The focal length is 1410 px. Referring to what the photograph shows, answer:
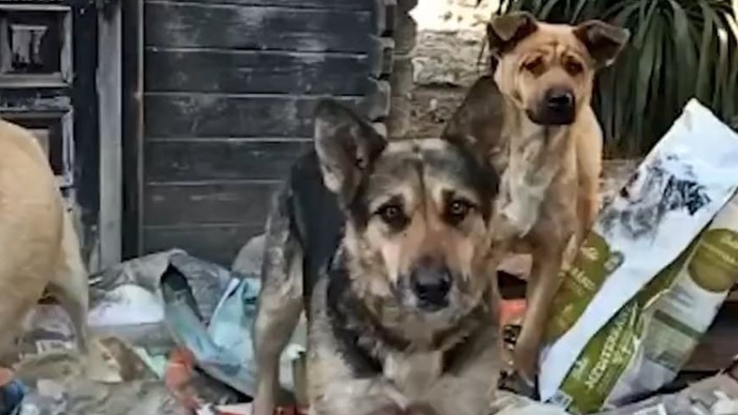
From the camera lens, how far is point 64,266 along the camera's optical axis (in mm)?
3731

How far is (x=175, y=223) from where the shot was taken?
526 centimetres

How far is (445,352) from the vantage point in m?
2.98

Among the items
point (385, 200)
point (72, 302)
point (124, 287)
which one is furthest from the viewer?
point (124, 287)

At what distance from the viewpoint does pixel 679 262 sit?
4.08 metres

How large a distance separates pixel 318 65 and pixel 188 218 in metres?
0.76

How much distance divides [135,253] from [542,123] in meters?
1.67

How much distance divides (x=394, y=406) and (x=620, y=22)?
5888 mm

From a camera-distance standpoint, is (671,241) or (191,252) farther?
(191,252)

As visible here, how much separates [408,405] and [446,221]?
42 centimetres

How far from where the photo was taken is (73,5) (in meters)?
4.86

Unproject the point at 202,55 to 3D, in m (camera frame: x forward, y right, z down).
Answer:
(5.18, -0.61, -0.56)

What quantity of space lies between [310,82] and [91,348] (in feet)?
5.19

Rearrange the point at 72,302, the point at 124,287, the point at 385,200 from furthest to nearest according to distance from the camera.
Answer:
the point at 124,287 → the point at 72,302 → the point at 385,200

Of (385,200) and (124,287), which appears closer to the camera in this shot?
(385,200)

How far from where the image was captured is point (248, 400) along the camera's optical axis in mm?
4104

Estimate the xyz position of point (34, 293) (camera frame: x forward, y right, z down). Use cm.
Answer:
(351, -84, 22)

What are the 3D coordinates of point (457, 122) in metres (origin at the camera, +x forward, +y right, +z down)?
(3.00, 0.19, -0.18)

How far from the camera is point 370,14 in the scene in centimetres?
541

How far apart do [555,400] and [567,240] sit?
529 mm

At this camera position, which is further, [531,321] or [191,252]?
[191,252]

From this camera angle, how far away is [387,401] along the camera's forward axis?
297 centimetres

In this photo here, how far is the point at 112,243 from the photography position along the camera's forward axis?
5.11 metres
